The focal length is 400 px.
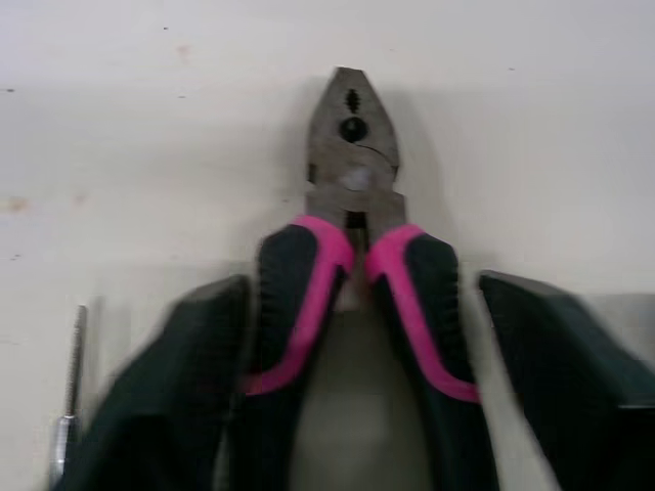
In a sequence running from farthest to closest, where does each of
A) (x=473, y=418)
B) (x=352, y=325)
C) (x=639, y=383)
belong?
(x=352, y=325) → (x=473, y=418) → (x=639, y=383)

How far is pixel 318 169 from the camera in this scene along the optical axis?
0.361 ft

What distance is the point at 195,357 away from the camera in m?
0.069

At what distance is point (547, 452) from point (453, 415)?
1.7cm

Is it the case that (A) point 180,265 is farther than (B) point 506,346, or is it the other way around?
(A) point 180,265

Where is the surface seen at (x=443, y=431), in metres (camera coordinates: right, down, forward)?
(0.023, 0.038, 0.081)

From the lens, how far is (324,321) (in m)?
0.087

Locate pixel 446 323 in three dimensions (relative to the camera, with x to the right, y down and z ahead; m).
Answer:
(0.025, 0.017, 0.087)

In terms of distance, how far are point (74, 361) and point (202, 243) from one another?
0.042 meters

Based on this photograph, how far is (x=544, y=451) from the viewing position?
0.075 metres

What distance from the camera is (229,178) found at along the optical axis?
123mm

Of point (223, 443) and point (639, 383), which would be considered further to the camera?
point (223, 443)

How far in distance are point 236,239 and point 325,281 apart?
0.038 meters

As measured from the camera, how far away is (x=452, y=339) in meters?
0.086

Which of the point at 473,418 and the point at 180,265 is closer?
the point at 473,418

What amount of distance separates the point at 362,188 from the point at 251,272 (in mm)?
38

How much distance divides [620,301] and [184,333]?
4.51 inches

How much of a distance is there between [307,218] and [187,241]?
38 millimetres

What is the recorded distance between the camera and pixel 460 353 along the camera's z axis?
0.085 meters

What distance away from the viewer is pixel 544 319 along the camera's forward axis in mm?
75

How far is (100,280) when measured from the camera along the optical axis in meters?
0.108

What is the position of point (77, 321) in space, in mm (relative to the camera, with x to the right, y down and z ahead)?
(-65, 19, 101)

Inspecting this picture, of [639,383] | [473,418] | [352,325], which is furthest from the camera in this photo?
[352,325]
